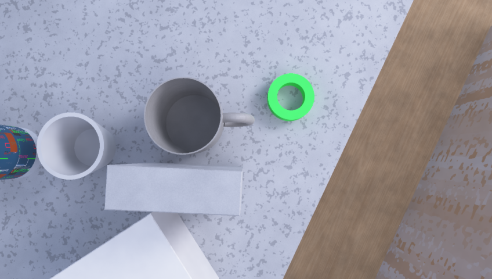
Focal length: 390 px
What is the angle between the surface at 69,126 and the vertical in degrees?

approx. 8 degrees

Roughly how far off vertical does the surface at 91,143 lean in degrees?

approx. 90 degrees

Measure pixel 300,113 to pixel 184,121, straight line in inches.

approx. 5.3 in

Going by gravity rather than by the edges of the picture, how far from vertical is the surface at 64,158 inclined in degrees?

approx. 8 degrees

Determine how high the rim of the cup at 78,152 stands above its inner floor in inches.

approx. 2.3 in

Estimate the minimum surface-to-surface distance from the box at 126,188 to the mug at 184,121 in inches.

approx. 0.4 in

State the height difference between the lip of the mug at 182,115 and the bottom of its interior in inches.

approx. 3.3 in

